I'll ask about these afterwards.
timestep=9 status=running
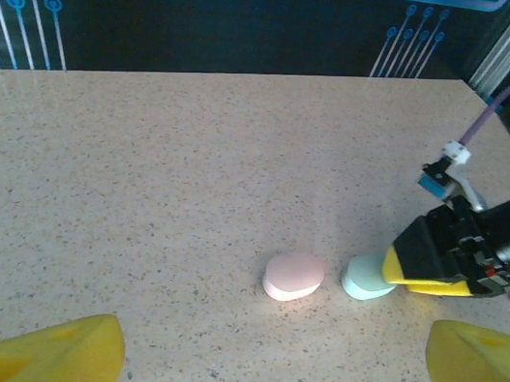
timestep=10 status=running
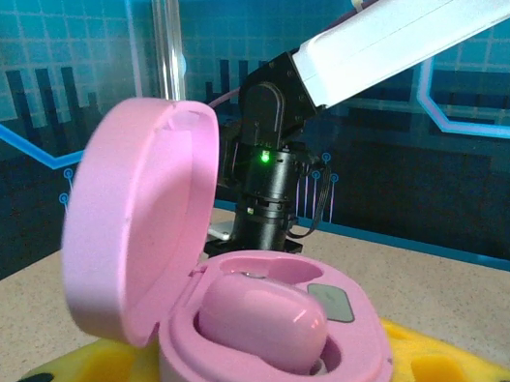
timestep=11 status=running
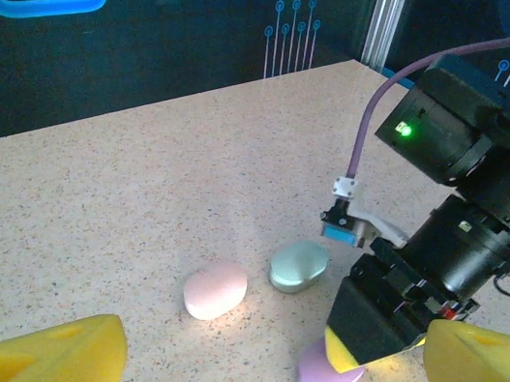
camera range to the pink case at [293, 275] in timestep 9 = 13.7 inches
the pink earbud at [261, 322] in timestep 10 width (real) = 0.5 inches
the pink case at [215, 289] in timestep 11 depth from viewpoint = 12.8 inches
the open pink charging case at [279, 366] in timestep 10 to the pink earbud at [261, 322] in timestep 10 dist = 0.3 inches
